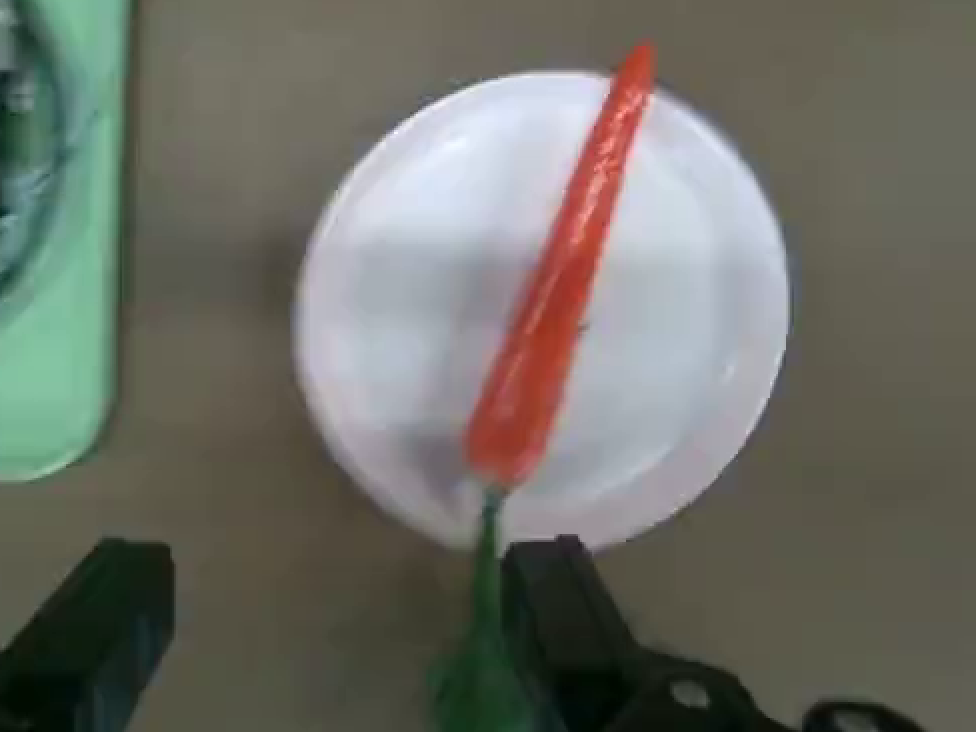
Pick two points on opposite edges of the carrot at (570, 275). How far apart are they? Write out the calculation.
Real size ~ 16.3 cm
Endpoints: (490, 478), (653, 69)
Size in pixels = sqrt((653 - 490)**2 + (478 - 69)**2) = 440 px
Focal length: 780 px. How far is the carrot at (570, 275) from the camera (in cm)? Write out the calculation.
Distance from the camera = focal length * real size / size in pixels = 780 * 16.3 / 440 = 28.9 cm
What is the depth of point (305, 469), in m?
0.313
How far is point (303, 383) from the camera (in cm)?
30.7
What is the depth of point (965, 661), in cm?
33.6
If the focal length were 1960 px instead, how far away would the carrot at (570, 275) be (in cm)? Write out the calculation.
Distance from the camera = focal length * real size / size in pixels = 1960 * 16.3 / 440 = 72.6 cm
